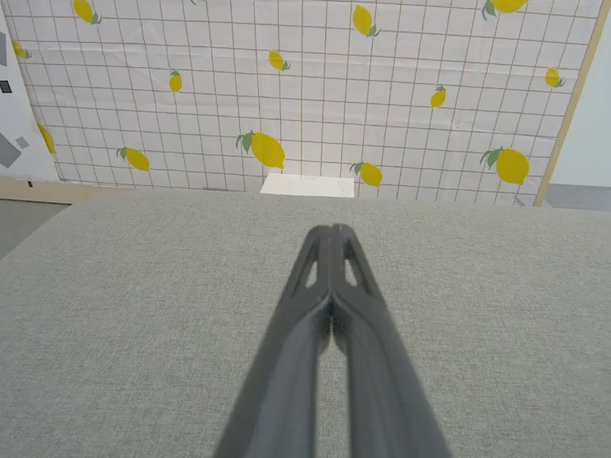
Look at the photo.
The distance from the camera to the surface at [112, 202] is 0.45 m.
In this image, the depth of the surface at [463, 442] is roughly 0.21 m.
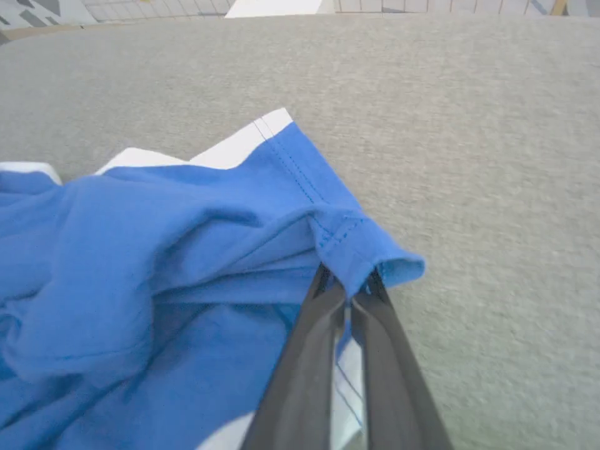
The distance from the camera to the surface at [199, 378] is 0.12 m.
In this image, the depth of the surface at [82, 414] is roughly 0.12 m.
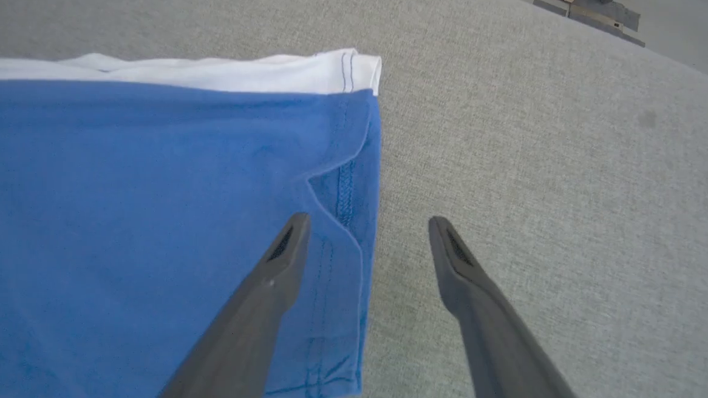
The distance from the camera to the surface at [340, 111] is 0.14 m.
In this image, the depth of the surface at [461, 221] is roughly 0.15 m.
